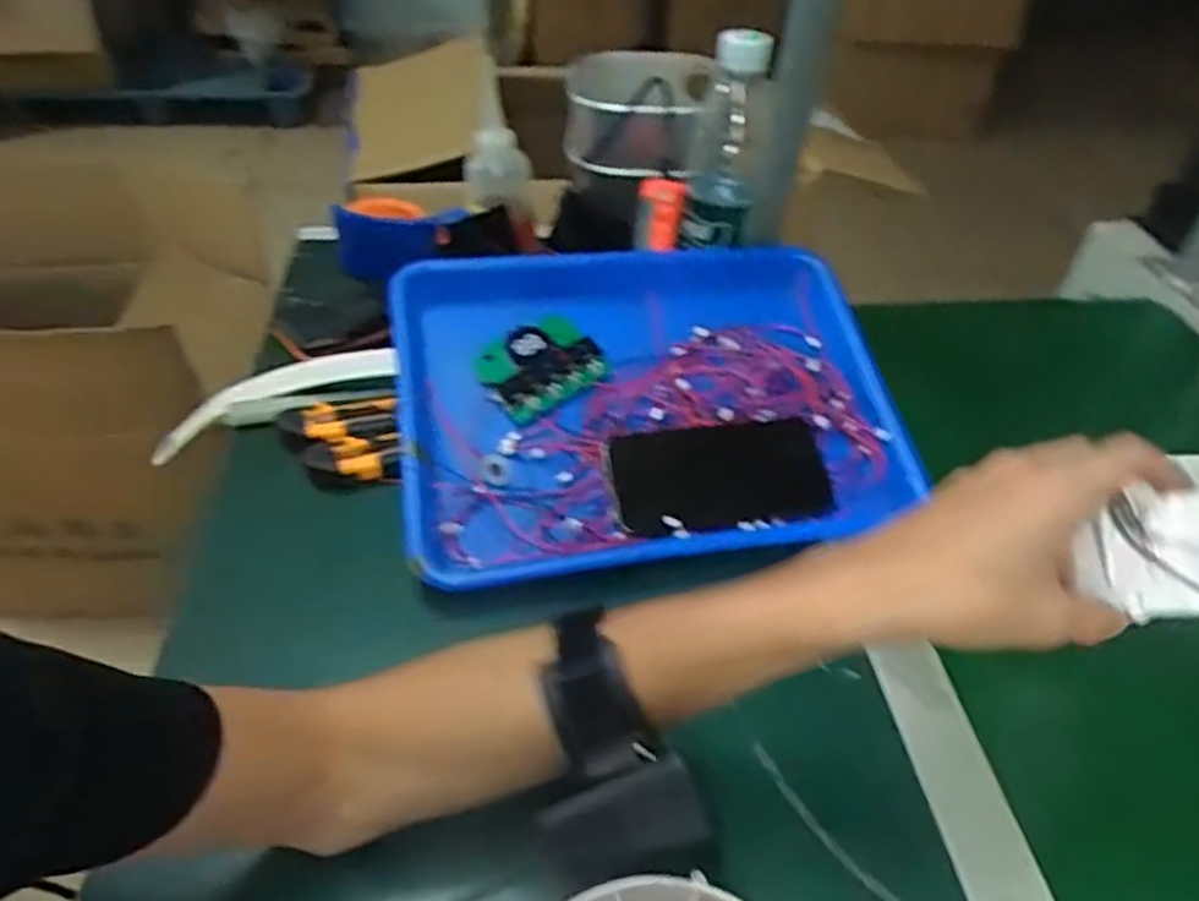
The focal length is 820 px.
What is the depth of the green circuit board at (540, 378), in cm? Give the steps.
Edge pixels: (488, 398), (589, 336)
True size ≈ 8.4 cm
Size in the image = √((589 - 488)² + (398 - 336)²) = 119 px
Distance from the camera = focal length × true size / size in the image = 820 × 8.4 / 119 = 57.9 cm
